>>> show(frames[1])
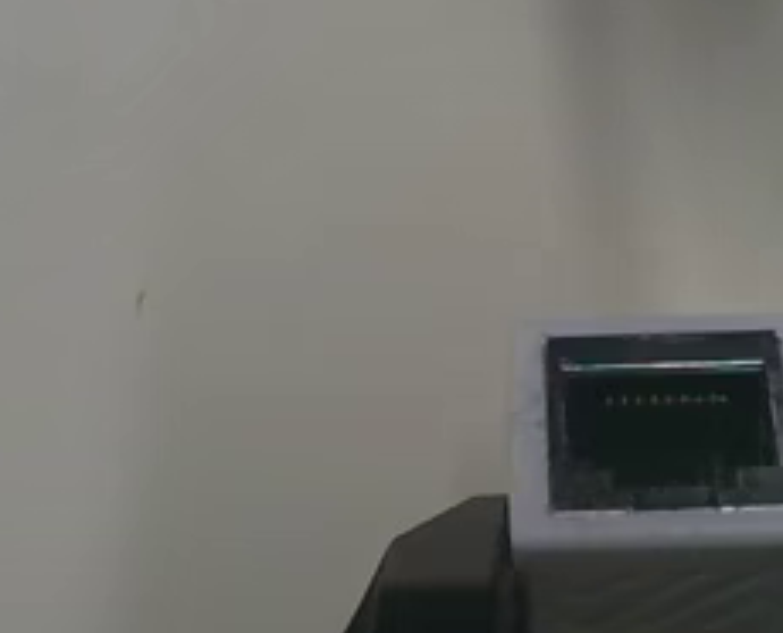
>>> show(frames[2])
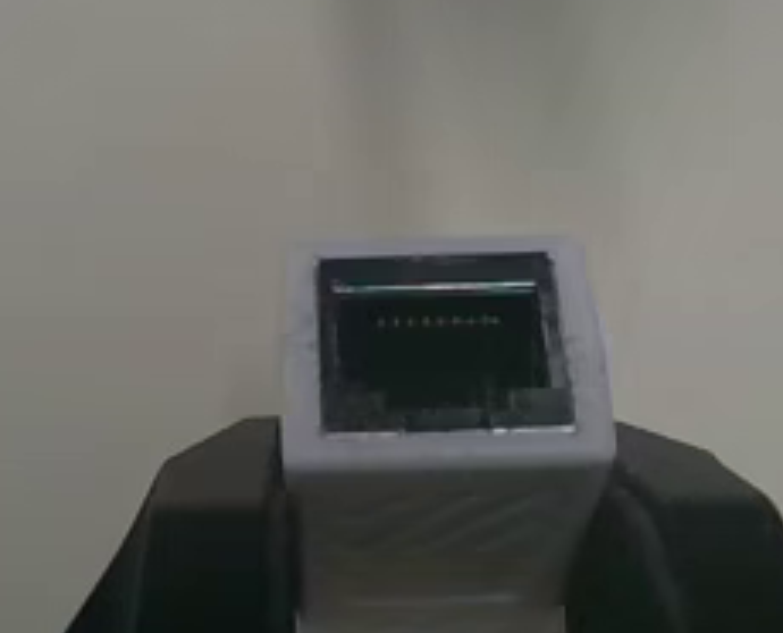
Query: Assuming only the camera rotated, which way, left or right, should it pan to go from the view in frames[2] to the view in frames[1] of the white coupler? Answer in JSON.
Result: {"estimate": "left"}
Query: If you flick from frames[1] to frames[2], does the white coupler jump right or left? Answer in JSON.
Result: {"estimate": "left"}
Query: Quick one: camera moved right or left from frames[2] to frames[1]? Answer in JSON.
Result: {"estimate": "left"}
